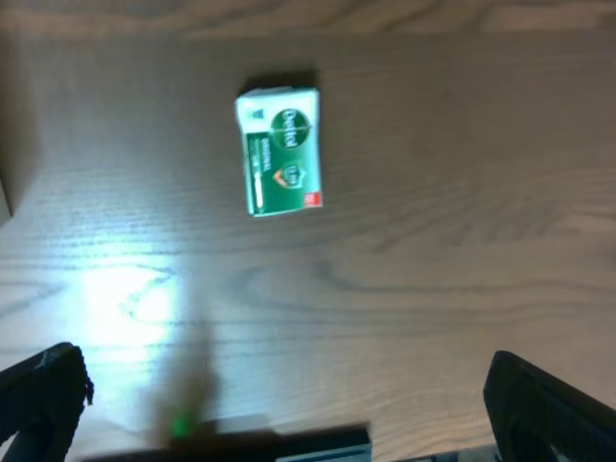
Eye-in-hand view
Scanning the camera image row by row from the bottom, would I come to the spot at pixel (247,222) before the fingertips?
No.
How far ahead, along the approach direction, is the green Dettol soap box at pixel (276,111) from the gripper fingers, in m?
Something like 0.220 meters.
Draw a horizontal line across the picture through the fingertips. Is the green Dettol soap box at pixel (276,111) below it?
No.
